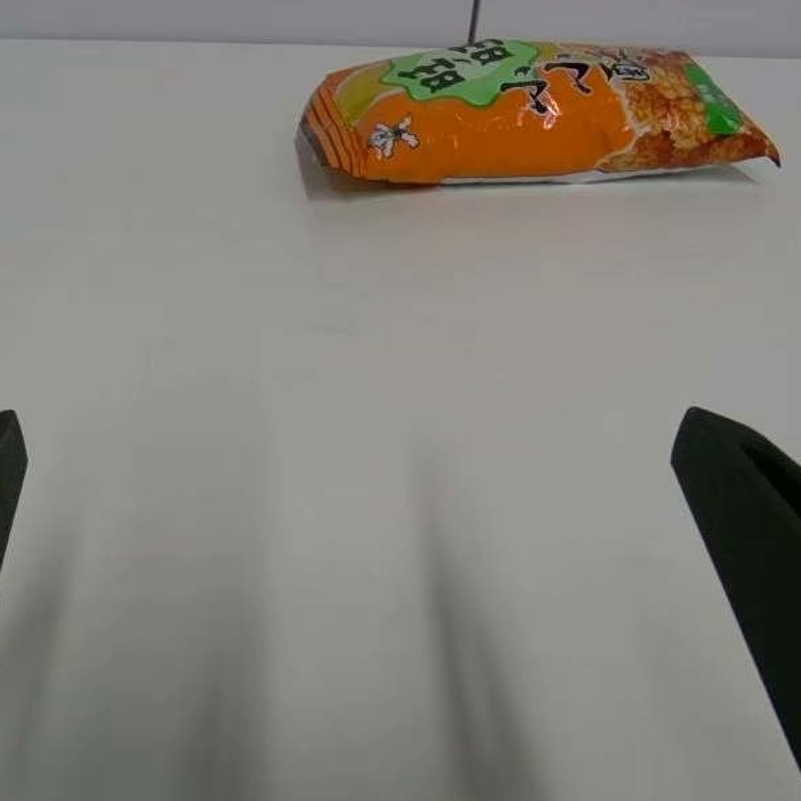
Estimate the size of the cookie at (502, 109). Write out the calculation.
True size ≈ 20.7 cm
Endpoints: (301, 122), (729, 96)
Size in the image = √((729 − 301)² + (122 − 96)²) = 429 px
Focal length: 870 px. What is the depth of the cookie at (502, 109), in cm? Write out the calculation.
Distance = focal length × true size ÷ size in the image = 870 × 20.7 ÷ 429 = 42.0 cm
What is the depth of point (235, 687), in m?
0.207
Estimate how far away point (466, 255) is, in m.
0.370
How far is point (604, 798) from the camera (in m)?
0.187
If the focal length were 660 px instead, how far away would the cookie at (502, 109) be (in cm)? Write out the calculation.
Distance = focal length × true size ÷ size in the image = 660 × 20.7 ÷ 429 = 31.8 cm
